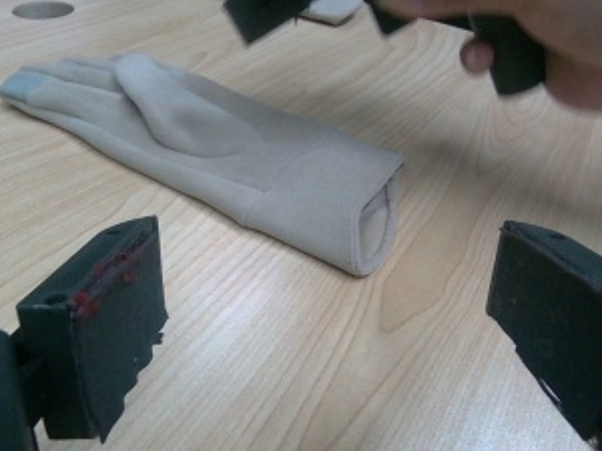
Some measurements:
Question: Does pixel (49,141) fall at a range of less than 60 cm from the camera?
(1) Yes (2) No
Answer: (1)

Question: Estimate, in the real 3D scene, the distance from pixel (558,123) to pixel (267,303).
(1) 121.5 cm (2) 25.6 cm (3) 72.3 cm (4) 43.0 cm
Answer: (2)

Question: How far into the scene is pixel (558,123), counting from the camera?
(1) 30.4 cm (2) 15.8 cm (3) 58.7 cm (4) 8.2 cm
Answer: (1)

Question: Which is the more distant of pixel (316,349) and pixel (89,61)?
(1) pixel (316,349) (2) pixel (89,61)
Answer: (2)

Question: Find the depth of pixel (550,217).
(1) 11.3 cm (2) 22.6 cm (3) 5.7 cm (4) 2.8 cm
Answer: (2)

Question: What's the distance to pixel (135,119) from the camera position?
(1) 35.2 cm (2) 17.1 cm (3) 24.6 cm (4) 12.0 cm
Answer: (3)

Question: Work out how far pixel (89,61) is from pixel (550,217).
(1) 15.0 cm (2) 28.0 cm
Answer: (2)

